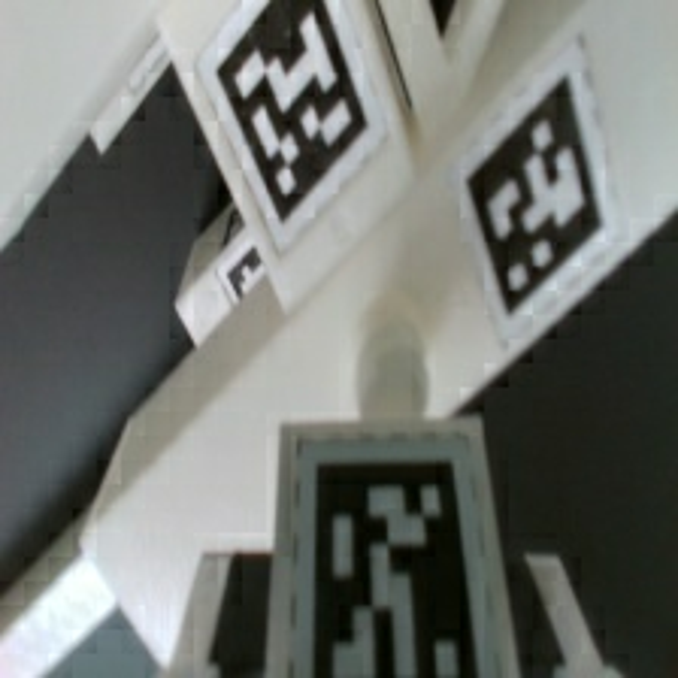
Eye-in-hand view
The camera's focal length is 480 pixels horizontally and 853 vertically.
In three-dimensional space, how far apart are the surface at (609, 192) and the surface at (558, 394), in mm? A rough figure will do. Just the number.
138
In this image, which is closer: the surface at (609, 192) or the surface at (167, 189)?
surface at (609, 192)
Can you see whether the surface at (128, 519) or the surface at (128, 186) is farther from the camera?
surface at (128, 186)
